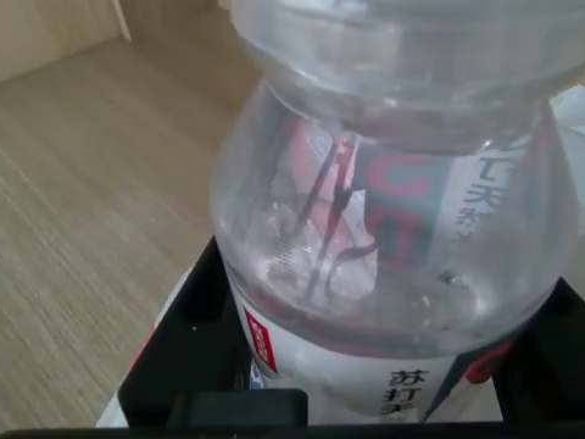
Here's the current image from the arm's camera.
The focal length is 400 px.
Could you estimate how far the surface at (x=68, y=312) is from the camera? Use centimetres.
25.8 cm.

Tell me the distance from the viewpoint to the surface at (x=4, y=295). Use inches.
10.4 in.

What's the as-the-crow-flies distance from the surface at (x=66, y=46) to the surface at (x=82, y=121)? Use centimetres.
12.7 cm.

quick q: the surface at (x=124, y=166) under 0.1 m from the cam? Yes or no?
No.

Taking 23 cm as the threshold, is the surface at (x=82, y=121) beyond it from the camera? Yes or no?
Yes.

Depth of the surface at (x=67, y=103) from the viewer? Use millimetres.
377 mm.

